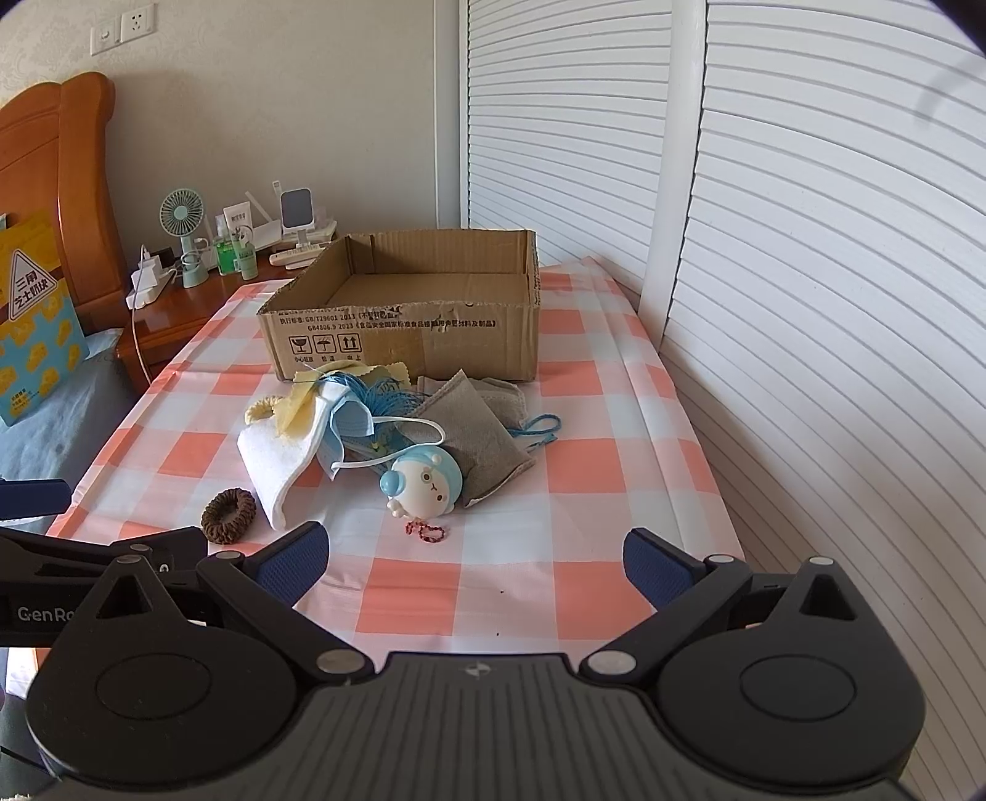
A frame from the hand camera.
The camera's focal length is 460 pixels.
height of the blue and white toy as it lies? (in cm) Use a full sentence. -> The blue and white toy rises 4.0cm from the work surface.
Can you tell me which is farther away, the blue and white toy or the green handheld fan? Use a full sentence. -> Measured from the camera, the farther of the blue and white toy and the green handheld fan is the green handheld fan.
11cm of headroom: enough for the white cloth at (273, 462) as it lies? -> Yep.
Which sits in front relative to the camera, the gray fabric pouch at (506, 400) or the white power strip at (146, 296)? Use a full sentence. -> Of the two, the gray fabric pouch at (506, 400) and the white power strip at (146, 296), the one nearest the camera is the gray fabric pouch.
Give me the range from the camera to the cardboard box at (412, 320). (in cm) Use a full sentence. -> The camera sees the cardboard box at (412, 320) at a depth of 36.4cm.
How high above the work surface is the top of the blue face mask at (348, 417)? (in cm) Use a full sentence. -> Measured up from the work surface, the highest point of the blue face mask at (348, 417) is at 7.0cm.
